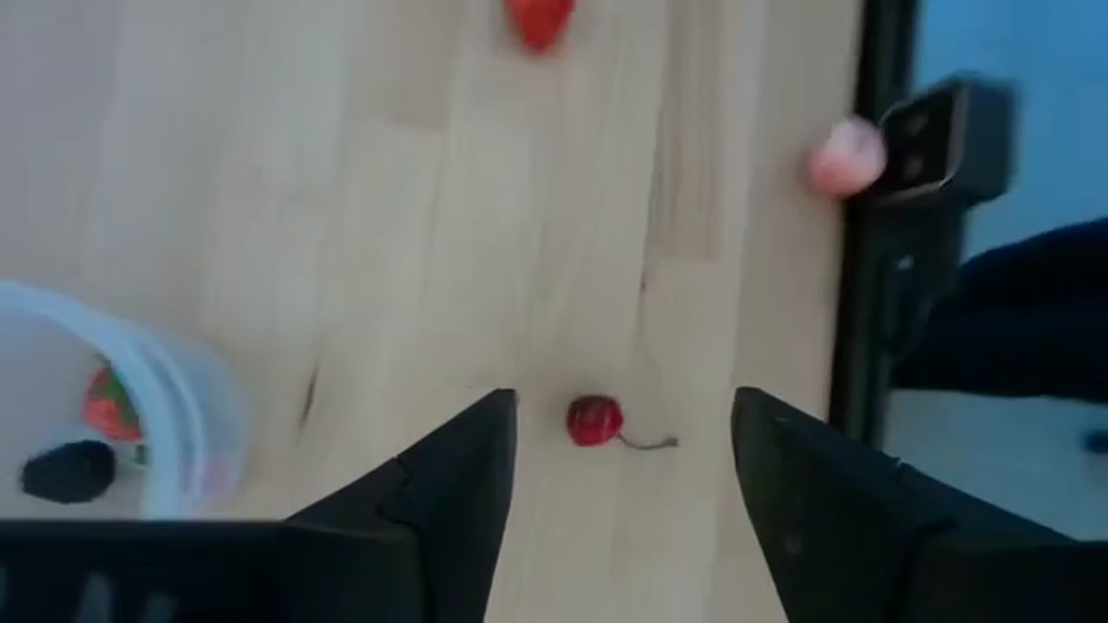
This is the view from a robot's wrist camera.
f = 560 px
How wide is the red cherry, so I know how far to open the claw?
Looks like 2.4 cm.

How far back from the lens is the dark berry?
Estimated at 20.7 cm.

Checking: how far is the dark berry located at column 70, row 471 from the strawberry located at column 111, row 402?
About 3.7 cm.

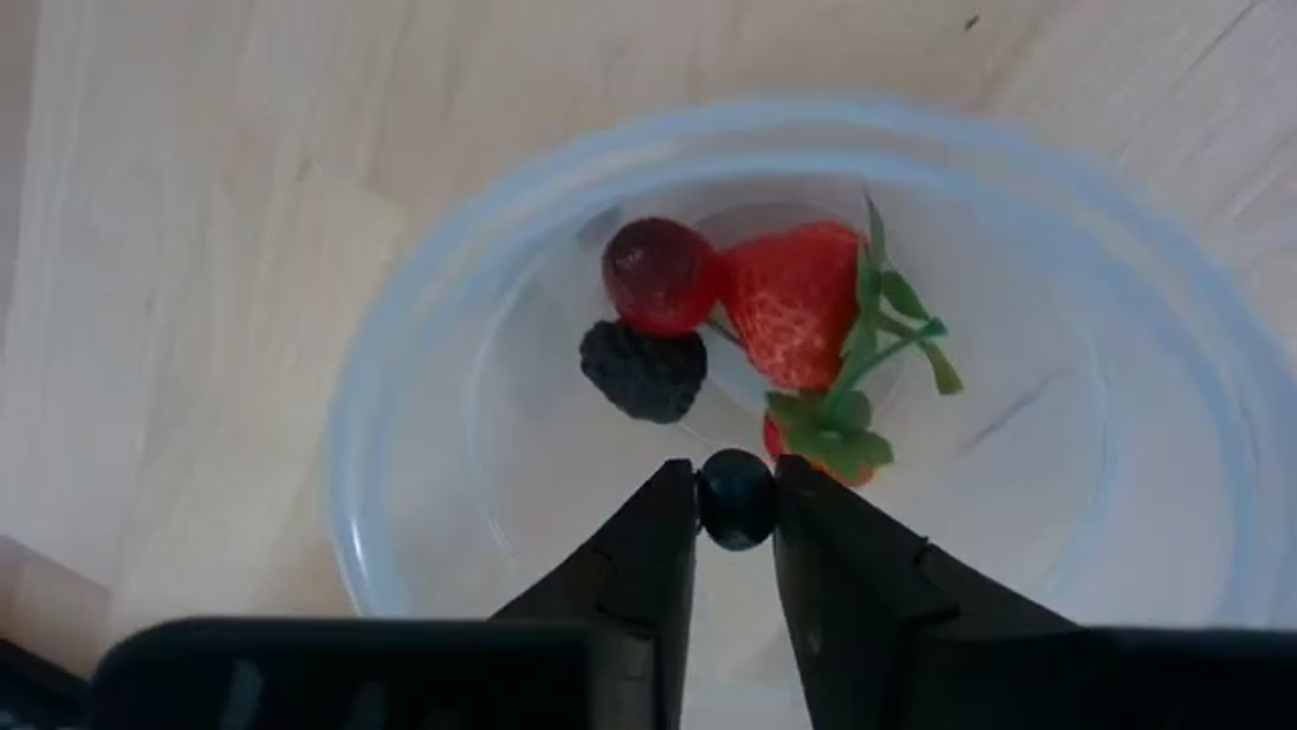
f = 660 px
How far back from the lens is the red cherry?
Estimated at 12.4 cm.

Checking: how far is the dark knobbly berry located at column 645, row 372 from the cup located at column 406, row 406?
About 8.0 cm.

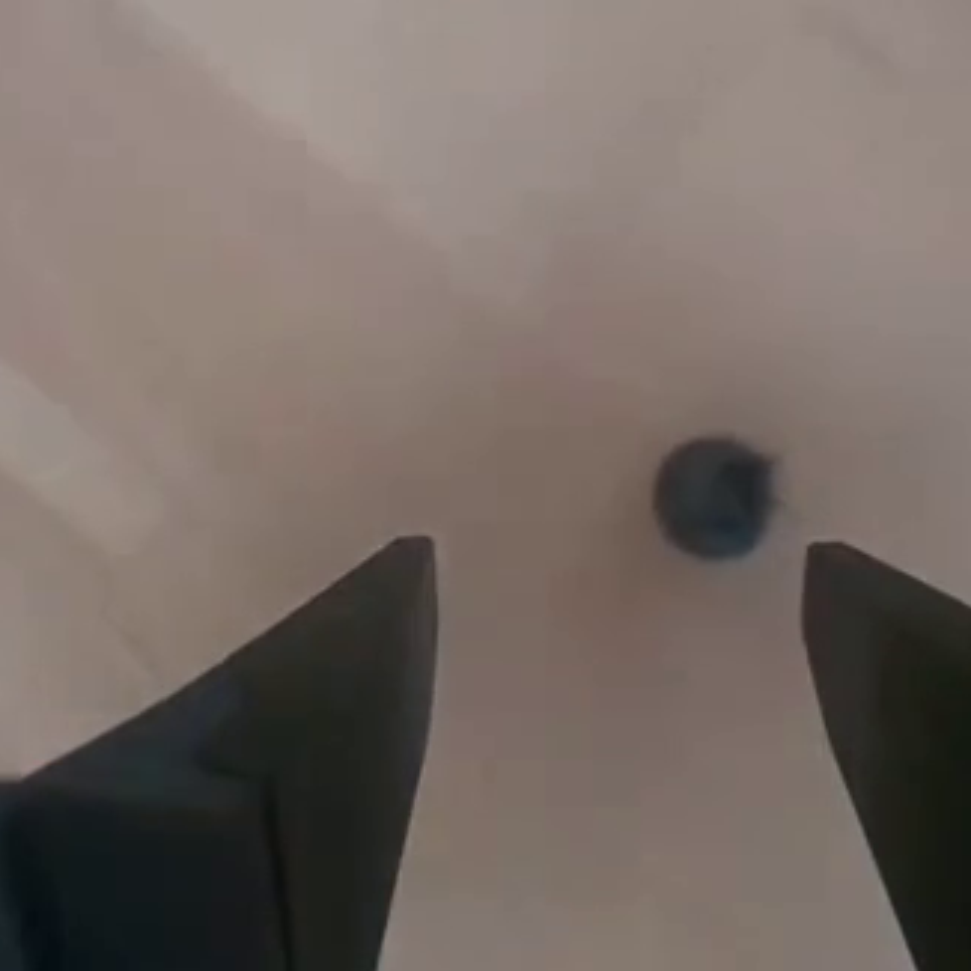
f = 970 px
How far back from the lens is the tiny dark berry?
Estimated at 12.2 cm.

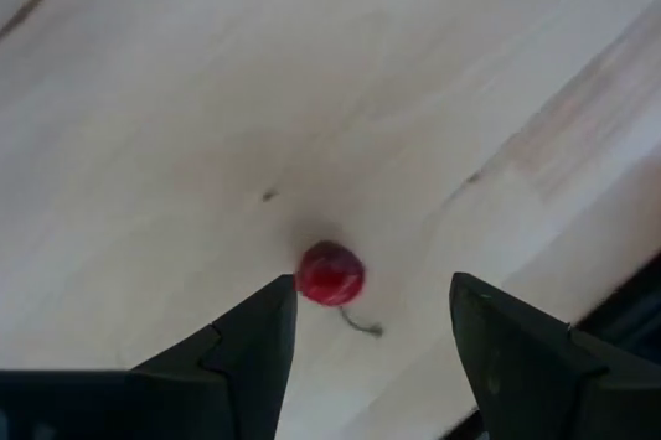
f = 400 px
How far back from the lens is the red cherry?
Estimated at 14.1 cm.

